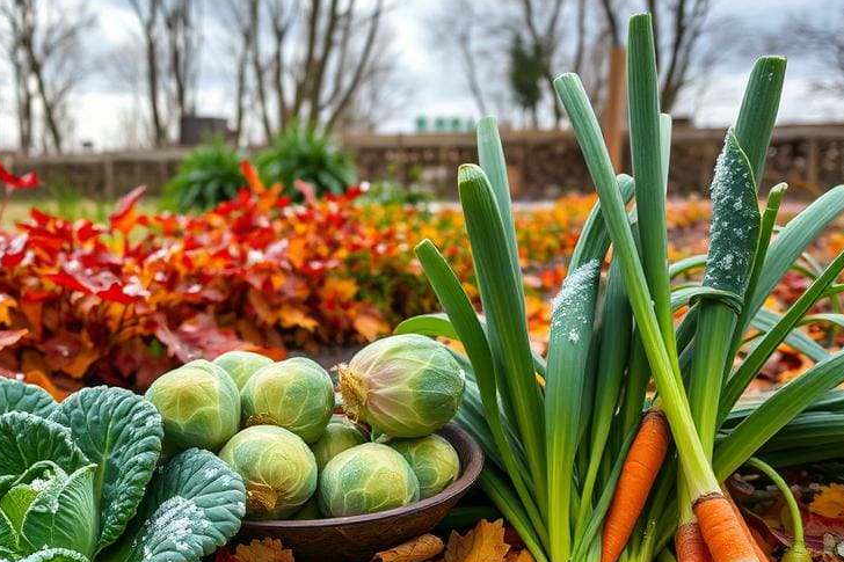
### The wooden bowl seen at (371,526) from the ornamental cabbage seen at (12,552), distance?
Approximately 24.8 centimetres.

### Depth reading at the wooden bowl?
Approximately 78.6 centimetres.

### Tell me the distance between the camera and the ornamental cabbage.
Approximately 69.6 centimetres.

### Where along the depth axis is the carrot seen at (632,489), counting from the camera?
Approximately 80.0 centimetres.

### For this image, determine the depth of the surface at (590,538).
Approximately 79.1 centimetres.

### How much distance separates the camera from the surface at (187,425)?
Approximately 81.5 centimetres.

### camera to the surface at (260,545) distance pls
Approximately 80.0 centimetres.

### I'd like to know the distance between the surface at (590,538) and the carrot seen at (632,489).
Approximately 4.8 centimetres.

